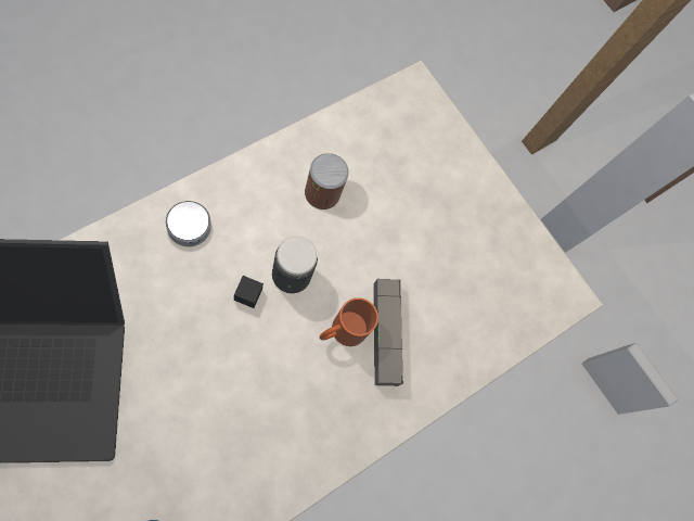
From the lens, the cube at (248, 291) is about four feet away.
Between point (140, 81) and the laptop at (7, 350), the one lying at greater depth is point (140, 81).
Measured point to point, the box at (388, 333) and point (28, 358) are two feet apart.
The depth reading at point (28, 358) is four feet.
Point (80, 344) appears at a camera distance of four feet.
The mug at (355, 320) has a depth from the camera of four feet.
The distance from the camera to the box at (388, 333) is four feet.
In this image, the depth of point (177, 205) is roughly four feet.
